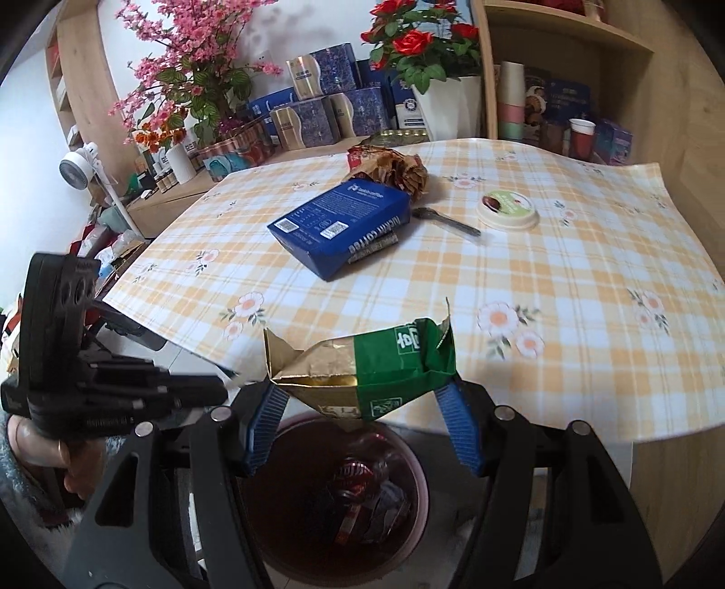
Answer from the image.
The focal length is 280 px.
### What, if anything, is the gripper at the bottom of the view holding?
It is holding a crumpled green and gold wrapper.

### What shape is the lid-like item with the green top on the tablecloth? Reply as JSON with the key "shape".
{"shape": "round"}

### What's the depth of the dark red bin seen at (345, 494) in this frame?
About 41.2 cm from the camera.

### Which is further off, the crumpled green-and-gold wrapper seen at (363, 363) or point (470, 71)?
Point (470, 71) is further away.

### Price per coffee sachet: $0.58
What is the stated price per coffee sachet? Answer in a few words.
$0.58 per sachet

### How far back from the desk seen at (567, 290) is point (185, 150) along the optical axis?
The gap is 78.4 cm.

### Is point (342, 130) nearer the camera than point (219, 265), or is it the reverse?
Point (219, 265), by the look of it.

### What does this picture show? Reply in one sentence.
A gripper holds a wrapper over a round bin beside a table with a checked floral cloth, with a blue box on it and flowers and more boxes behind.

